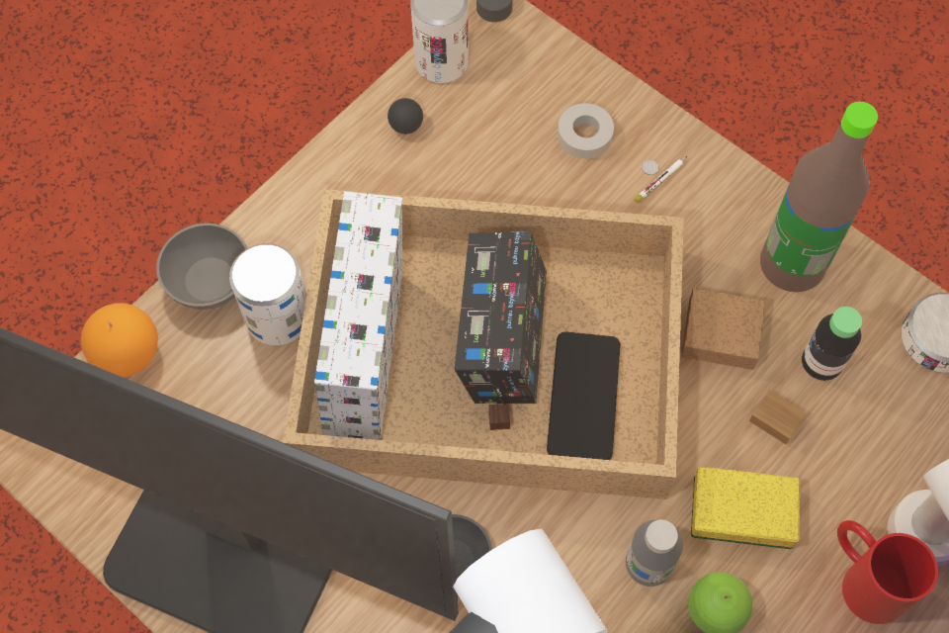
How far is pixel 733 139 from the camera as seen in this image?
7.771ft

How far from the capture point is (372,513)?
0.98 metres

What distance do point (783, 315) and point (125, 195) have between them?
129.3cm

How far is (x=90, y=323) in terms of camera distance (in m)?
1.41

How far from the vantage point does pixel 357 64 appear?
96.11 inches

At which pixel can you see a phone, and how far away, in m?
(583,396), 1.436 m

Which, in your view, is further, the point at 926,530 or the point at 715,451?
the point at 715,451

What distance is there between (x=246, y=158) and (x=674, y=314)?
1.17 metres

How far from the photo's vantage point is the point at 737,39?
2.46 m

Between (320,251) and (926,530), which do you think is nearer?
(926,530)

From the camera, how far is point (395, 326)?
148.1 centimetres

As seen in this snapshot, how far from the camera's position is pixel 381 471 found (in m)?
1.40

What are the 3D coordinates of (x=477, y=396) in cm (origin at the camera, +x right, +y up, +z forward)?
(0.4, -8.5, 142.0)

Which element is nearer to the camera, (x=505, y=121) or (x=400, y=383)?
(x=400, y=383)

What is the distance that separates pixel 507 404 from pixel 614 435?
0.396 feet

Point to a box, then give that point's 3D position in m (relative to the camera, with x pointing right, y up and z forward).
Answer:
(361, 316), at (-0.110, 0.000, 1.289)

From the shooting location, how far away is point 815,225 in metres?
1.36

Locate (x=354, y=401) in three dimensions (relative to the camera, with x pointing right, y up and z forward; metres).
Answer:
(-0.117, -0.083, 1.292)

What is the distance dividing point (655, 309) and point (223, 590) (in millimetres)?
561
